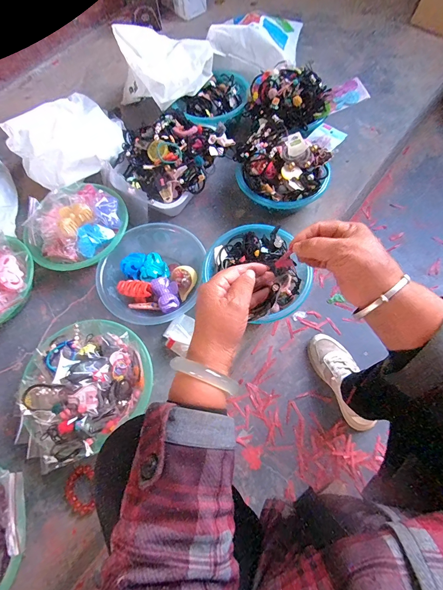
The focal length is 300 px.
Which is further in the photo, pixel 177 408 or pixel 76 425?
pixel 76 425

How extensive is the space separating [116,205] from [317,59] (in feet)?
3.034

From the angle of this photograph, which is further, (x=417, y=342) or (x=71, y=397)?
(x=71, y=397)

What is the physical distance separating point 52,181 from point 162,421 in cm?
74.5

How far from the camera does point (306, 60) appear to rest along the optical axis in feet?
3.464

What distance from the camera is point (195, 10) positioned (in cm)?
117.8

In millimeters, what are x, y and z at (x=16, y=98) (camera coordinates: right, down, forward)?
(-717, -689, 1043)

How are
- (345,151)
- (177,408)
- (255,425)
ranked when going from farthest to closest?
1. (345,151)
2. (255,425)
3. (177,408)

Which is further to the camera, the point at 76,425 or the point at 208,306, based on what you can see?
the point at 76,425

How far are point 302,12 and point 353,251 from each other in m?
1.370

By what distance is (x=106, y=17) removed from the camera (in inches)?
43.72

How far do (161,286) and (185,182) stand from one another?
256mm

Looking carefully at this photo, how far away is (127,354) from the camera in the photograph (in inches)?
22.55

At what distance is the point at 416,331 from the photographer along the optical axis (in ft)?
0.925

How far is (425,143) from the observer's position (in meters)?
1.090

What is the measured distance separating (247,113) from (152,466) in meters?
0.866

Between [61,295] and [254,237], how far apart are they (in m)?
0.472

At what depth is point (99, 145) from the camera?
78.4 centimetres

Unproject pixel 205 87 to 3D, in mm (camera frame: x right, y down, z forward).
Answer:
(-47, -614, 880)

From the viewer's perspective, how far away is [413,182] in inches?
41.81

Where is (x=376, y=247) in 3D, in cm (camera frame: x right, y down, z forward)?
(15.5, -4.8, 29.8)

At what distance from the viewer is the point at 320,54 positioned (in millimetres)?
1056

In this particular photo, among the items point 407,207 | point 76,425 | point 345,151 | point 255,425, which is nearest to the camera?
point 76,425
